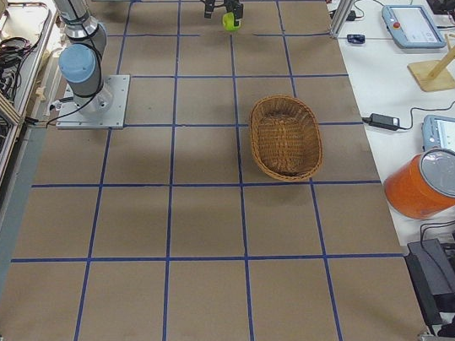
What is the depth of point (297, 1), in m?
1.543
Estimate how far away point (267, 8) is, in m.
1.511
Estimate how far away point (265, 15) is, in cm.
149.4
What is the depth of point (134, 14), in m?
1.501
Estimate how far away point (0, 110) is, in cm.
186.5
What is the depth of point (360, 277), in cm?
91.5
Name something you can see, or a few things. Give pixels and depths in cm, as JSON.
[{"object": "orange bucket with lid", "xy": [430, 182], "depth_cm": 91.9}, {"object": "black power adapter", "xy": [374, 119], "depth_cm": 126.1}, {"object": "black equipment box", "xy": [442, 273], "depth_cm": 90.2}, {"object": "wooden stand", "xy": [435, 74], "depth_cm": 136.2}]
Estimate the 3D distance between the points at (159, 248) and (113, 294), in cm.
17.7
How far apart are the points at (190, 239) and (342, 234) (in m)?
0.477
